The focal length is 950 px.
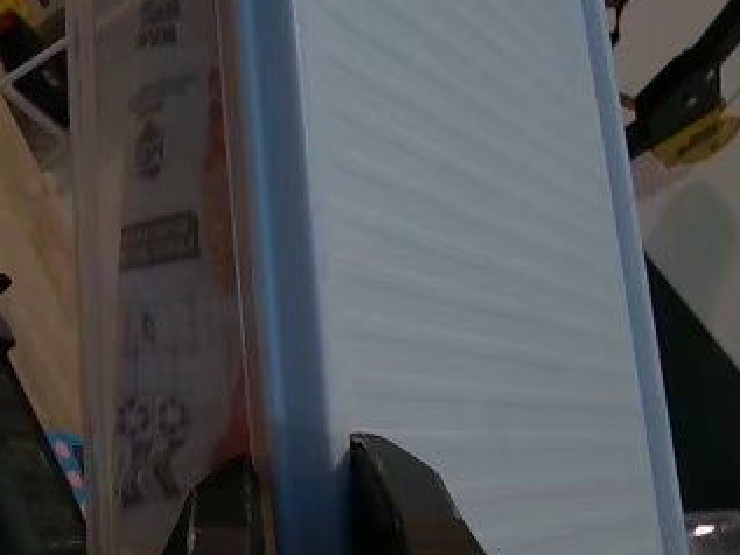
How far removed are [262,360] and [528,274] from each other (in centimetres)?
8.9

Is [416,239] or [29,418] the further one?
[29,418]

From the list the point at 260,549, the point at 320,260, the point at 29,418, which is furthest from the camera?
the point at 29,418

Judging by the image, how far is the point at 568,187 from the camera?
0.715 feet

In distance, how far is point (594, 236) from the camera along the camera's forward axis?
0.227 m

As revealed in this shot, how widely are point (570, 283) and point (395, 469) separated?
0.113 m

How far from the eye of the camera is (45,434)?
41.2cm

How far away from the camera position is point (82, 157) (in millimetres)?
142

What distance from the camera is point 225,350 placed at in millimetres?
117

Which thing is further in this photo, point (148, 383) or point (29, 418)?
point (29, 418)

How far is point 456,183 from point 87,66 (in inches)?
2.54

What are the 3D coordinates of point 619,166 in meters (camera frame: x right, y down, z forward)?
(0.060, -0.027, 0.247)

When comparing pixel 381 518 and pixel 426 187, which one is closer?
pixel 381 518

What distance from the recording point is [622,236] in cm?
24.3

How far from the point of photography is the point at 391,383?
0.441ft

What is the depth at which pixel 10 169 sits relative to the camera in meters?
0.665

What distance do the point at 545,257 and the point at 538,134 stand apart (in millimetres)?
30

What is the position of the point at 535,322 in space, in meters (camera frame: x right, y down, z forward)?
(0.030, 0.009, 0.183)

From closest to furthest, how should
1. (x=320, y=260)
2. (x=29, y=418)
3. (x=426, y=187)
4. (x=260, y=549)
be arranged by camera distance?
(x=260, y=549) < (x=320, y=260) < (x=426, y=187) < (x=29, y=418)

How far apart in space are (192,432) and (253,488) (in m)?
0.022

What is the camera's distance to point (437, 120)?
0.547ft

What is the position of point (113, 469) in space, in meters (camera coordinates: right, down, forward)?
(-0.035, 0.026, 0.125)

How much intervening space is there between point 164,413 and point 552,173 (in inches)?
4.63
